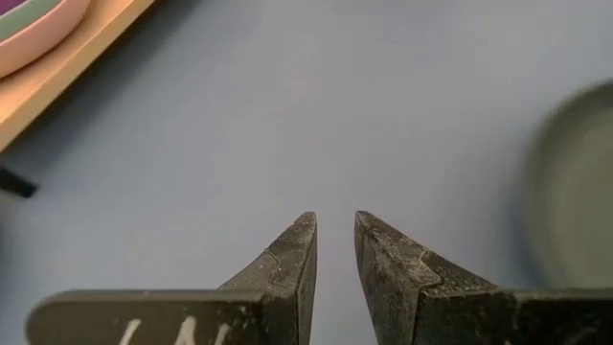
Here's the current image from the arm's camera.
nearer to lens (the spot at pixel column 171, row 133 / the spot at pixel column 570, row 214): The spot at pixel column 570, row 214.
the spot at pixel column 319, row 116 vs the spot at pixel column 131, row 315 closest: The spot at pixel column 131, row 315.
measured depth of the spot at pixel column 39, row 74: 9.0 inches.
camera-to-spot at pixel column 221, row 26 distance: 12.6 inches.
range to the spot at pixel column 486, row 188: 7.0 inches.
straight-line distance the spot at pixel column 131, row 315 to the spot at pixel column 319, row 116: 8.1 inches.
